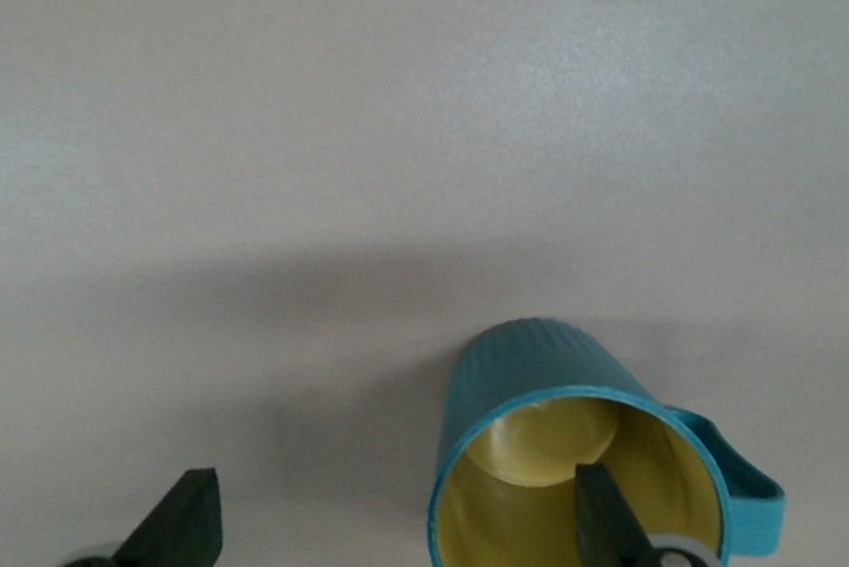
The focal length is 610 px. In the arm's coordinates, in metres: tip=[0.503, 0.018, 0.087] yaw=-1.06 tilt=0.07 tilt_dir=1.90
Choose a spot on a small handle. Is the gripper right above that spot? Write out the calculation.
Small handle: pixel (754, 492)
Where the gripper would land: (424, 377)
Gap right in the picture ≈ 0.103 m
Gap up in the picture ≈ -0.012 m
Picture right, in the arm's axes = (cos(yaw), sin(yaw)) = (cos(-1.06), sin(-1.06)) = (0.489, -0.872)
Picture up, in the arm's axes = (-sin(yaw), cos(yaw)) = (0.872, 0.489)
Move = gap right × picture right + gap up × picture up = 0.103 × (0.489, -0.872) + (-0.012) × (0.872, 0.489) = (0.040, -0.096) m
Target = tip + move = (0.503, 0.018) + (0.040, -0.096) = (0.543, -0.078) m
Length of the move = √(0.040² + (-0.096)²) = 0.104 m
Lined up (within 0.02 m)? 0.104 ≥ 0.02, so no
